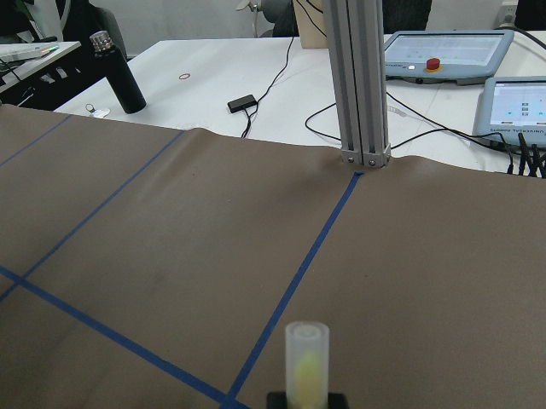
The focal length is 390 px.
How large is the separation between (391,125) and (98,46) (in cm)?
80.0

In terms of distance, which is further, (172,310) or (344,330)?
(172,310)

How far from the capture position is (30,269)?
0.602 m

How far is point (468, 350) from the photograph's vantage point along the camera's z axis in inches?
14.43

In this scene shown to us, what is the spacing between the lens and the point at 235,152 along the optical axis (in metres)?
0.702

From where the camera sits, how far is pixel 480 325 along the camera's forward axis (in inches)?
14.99

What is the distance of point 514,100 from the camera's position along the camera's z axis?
74.5cm

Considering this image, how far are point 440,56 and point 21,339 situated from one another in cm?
98.8

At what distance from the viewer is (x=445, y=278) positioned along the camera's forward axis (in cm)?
42.6

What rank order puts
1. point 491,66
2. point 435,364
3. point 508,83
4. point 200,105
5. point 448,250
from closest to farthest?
point 435,364 → point 448,250 → point 508,83 → point 491,66 → point 200,105

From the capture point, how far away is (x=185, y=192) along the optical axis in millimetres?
651

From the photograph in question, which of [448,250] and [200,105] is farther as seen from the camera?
[200,105]

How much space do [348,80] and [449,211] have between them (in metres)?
0.209

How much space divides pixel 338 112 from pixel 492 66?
20.23 inches

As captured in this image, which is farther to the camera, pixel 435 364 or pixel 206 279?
pixel 206 279

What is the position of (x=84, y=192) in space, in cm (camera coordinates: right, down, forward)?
(-34.9, -1.9, 72.6)

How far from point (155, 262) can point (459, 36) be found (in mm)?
914

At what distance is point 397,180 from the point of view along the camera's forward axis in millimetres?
551

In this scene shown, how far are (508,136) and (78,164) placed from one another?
0.820 m

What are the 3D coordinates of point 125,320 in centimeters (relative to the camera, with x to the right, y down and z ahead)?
(-18.2, 14.6, 48.7)

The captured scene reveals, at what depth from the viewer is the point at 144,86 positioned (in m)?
1.327

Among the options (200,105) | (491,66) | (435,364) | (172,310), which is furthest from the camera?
(200,105)

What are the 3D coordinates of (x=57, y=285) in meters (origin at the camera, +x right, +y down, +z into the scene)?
(-0.308, 0.119, 0.562)
